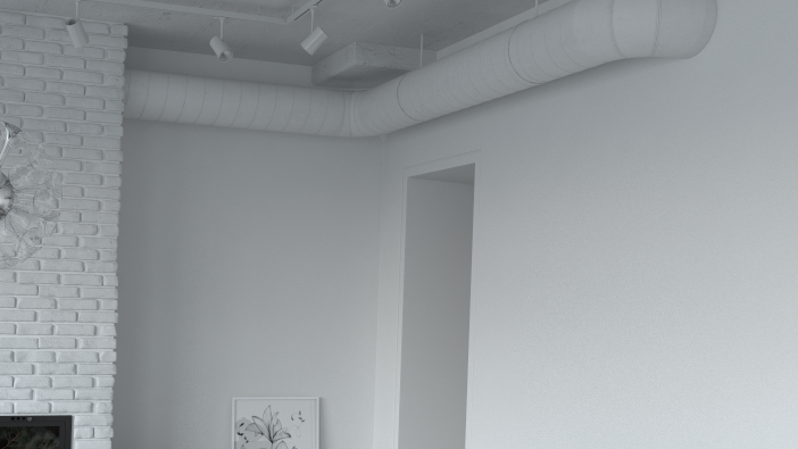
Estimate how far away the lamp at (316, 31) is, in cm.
533.1
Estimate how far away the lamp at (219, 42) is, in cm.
559.8
